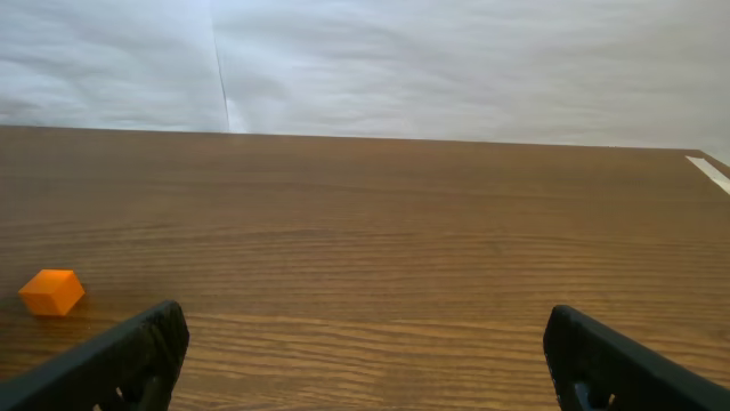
From the fingertips, the distance to the orange cube @ (51,291) comes to 318 millimetres.
